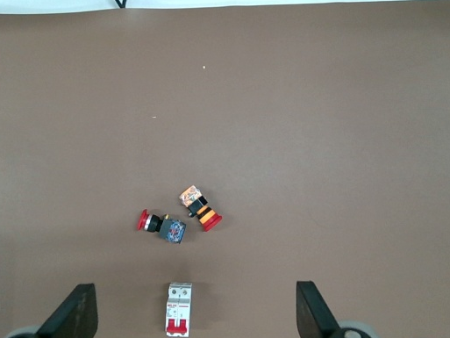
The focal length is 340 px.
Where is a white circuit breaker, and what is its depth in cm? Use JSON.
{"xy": [178, 305], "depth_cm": 52.3}
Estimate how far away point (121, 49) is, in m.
0.612
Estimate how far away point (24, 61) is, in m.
0.604
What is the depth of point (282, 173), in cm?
60.6
